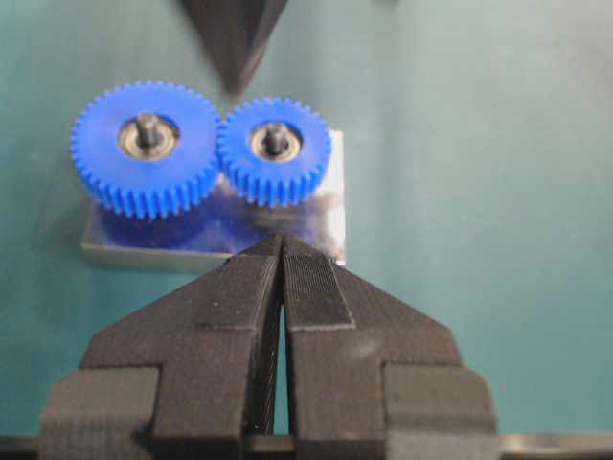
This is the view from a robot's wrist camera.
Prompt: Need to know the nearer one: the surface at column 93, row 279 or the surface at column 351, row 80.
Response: surface at column 93, row 279

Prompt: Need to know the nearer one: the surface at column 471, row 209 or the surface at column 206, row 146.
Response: surface at column 206, row 146

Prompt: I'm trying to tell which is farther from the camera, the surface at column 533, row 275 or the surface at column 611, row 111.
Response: surface at column 611, row 111

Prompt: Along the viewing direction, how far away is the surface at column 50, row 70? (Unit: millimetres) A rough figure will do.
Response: 425

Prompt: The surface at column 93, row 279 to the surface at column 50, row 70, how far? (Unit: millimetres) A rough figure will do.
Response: 171

